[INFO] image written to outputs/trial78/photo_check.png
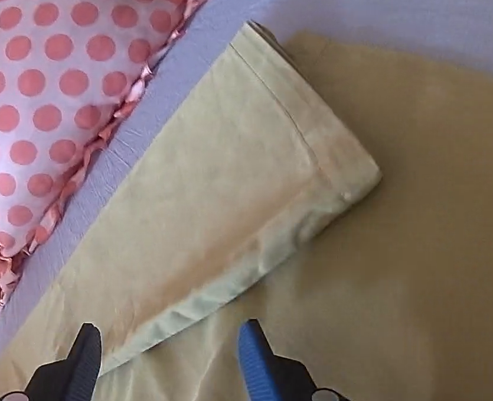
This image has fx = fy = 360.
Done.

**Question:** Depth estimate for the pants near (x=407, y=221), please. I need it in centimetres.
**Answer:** Its depth is about 11.7cm.

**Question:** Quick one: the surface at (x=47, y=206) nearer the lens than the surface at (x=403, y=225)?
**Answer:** No.

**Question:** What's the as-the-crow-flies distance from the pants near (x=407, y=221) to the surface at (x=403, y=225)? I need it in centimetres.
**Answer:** Somewhere around 0.2cm.

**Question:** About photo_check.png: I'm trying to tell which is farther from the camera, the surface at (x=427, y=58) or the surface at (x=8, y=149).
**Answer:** It would be the surface at (x=8, y=149).

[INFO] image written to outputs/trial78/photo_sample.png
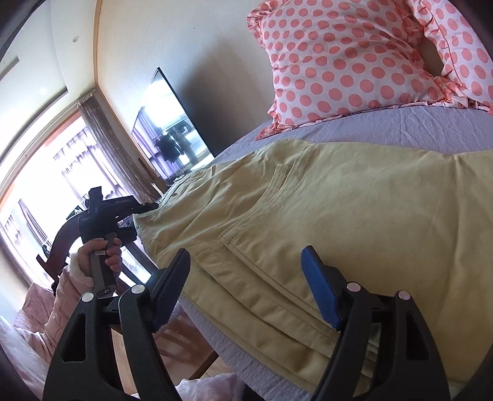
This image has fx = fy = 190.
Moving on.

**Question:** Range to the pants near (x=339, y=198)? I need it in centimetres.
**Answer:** Roughly 15.6cm from the viewpoint.

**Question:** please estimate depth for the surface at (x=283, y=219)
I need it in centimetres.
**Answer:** 17.8cm or so.

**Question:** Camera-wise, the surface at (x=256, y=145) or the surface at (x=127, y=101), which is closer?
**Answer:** Should be the surface at (x=256, y=145).

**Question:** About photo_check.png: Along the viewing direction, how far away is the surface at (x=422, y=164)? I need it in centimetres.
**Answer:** The depth is 12.2cm.

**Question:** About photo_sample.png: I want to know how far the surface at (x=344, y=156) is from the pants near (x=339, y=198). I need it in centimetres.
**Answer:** I'd say 7.0cm.

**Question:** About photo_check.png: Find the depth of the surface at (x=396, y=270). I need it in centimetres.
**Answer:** The depth is 11.1cm.

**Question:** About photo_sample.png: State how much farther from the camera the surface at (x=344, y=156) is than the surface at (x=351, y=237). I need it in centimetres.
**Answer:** Estimated 7.7cm.

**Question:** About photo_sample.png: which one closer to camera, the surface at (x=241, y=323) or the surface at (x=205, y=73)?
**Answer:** The closer one is the surface at (x=241, y=323).

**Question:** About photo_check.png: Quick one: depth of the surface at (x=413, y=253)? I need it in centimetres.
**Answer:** Maybe 11.0cm.

